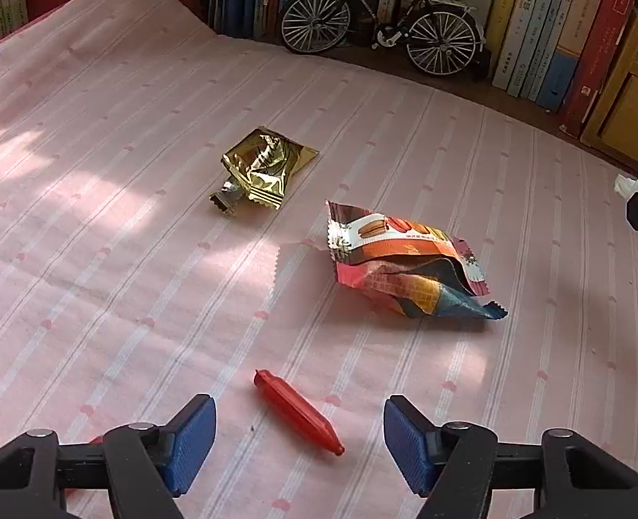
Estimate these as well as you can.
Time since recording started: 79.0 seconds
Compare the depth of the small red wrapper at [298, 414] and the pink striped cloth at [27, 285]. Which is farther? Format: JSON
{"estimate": "pink striped cloth"}
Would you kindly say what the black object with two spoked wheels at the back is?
A model bicycle
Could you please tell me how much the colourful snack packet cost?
Can't tell from the photo
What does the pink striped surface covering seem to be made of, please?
Fabric
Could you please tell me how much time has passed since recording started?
79.0 seconds have passed since recording started.
